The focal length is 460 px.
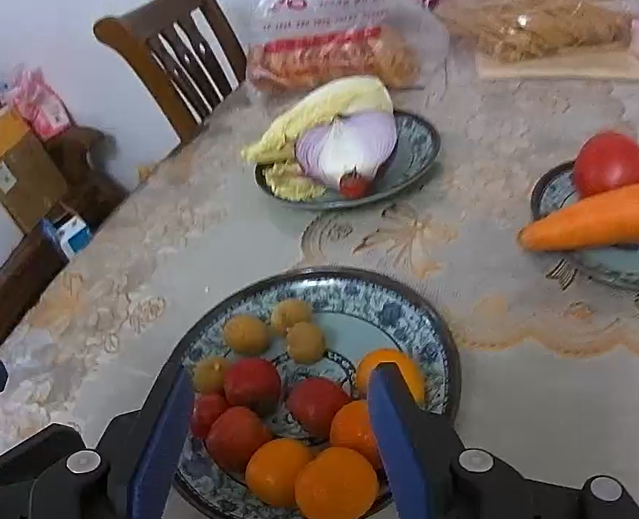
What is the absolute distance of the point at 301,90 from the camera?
0.588m

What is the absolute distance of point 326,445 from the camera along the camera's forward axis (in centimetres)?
22.2

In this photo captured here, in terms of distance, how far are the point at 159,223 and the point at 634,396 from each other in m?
0.429

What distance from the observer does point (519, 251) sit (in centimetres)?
30.1

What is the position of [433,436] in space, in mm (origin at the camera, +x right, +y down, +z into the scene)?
(25, 38, 92)

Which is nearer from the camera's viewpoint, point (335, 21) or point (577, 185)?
point (577, 185)

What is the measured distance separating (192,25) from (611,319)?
0.988m

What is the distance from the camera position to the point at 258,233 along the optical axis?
1.264 ft

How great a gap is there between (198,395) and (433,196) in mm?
241

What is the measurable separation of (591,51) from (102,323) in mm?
679

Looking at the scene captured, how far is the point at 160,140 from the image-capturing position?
1.554 metres

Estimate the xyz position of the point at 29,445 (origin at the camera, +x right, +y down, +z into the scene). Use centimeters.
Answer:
(-8.4, 5.5, 10.6)

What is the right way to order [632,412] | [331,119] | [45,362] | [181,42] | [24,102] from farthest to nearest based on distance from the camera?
[24,102] > [181,42] > [331,119] > [45,362] > [632,412]

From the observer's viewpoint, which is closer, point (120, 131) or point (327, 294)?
point (327, 294)

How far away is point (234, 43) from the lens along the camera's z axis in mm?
1019

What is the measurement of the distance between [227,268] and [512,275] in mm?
216

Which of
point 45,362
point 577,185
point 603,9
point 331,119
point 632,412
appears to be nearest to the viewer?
point 632,412

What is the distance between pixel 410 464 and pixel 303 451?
0.126 metres

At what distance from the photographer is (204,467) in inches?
8.82

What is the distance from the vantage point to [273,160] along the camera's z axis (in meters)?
0.414

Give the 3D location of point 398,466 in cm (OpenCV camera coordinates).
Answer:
(1.8, 4.4, 9.0)

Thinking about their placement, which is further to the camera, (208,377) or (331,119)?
(331,119)

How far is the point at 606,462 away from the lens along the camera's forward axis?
17.9cm
